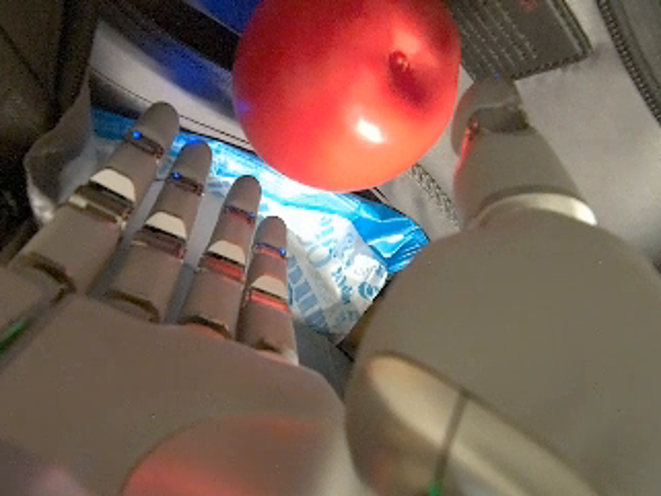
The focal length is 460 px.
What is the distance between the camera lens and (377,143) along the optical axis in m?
0.142

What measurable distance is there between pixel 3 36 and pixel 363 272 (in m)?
0.224

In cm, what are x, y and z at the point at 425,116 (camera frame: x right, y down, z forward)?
(2.7, -3.8, 14.3)

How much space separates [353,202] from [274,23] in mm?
140

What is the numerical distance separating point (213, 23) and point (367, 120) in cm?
9.5

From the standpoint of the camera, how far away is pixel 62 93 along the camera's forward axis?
0.131 m

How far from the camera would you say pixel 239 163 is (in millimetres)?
233

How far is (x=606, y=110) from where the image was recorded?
0.546ft

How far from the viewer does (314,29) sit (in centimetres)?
13.1

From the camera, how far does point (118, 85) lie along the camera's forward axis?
20.1cm

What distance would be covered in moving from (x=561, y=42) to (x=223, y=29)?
12.6cm

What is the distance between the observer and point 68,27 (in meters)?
0.116

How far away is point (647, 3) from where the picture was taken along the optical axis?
104mm

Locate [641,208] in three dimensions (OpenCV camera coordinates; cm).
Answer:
(11.2, -1.4, 18.8)

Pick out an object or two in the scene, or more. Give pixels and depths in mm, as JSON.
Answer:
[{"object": "ball", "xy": [346, 75], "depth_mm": 131}]
